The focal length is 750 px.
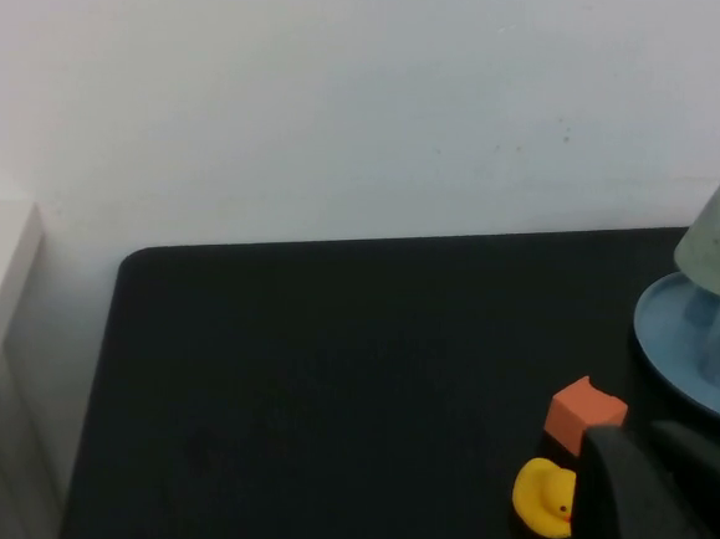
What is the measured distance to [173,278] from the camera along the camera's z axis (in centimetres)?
71.0

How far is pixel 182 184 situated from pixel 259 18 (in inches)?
6.86

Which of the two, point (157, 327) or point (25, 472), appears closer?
point (157, 327)

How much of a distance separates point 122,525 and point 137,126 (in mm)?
339

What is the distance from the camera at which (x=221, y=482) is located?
52.7 centimetres

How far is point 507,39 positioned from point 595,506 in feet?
1.95

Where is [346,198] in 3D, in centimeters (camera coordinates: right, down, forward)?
(-1.3, -6.9, 73.1)

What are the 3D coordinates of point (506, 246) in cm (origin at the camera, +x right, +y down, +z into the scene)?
(14.9, -2.3, 77.1)

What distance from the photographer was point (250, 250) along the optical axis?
2.458ft

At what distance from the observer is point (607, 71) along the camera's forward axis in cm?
67.8

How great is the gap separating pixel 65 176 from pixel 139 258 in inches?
4.02

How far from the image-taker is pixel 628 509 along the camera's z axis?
0.09m

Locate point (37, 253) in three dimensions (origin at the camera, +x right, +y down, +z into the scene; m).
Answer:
(-0.310, -0.015, 0.729)

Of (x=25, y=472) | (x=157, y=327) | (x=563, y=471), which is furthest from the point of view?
(x=25, y=472)

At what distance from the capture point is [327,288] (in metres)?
0.71

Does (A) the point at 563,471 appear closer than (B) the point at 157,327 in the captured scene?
Yes

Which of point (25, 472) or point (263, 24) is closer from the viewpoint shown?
point (263, 24)

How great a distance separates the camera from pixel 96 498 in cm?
51.2

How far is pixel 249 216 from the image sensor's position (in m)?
0.73

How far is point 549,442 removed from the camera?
568 mm

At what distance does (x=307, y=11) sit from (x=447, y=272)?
0.27m

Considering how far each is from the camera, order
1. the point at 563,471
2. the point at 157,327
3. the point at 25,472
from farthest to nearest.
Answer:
1. the point at 25,472
2. the point at 157,327
3. the point at 563,471

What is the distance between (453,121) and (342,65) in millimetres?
116
